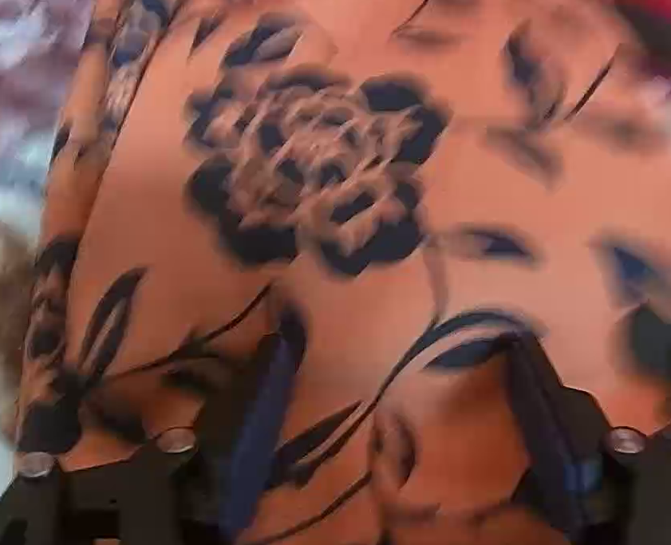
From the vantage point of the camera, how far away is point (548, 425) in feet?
0.279

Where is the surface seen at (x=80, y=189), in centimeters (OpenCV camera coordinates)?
(-8.2, -2.4, 14.1)

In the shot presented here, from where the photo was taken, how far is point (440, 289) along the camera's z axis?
0.124m

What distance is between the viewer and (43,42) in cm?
19.6

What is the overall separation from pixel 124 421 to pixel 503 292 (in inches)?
4.11

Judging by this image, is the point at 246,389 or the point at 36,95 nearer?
the point at 246,389

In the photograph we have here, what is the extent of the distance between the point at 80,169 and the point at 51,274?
0.118ft

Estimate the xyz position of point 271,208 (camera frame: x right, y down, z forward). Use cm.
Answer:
(-1.8, -1.7, 13.4)

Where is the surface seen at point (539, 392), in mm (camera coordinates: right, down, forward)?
(41, 26, 94)

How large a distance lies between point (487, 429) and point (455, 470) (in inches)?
0.50

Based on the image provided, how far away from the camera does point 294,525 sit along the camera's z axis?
0.104 m

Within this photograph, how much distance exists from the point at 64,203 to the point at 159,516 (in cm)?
11.0

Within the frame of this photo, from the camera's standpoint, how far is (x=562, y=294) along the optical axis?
12.6 centimetres

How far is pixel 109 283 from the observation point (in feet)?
0.408

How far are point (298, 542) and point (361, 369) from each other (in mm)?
45

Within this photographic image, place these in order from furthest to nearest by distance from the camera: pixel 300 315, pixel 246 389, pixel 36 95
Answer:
pixel 36 95 → pixel 300 315 → pixel 246 389

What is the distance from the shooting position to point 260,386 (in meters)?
0.097

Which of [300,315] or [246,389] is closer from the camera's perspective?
[246,389]

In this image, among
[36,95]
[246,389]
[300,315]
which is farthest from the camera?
[36,95]

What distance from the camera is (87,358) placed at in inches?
4.65

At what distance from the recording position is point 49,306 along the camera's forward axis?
126mm

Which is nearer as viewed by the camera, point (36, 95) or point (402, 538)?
point (402, 538)

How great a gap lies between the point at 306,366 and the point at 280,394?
0.015 meters
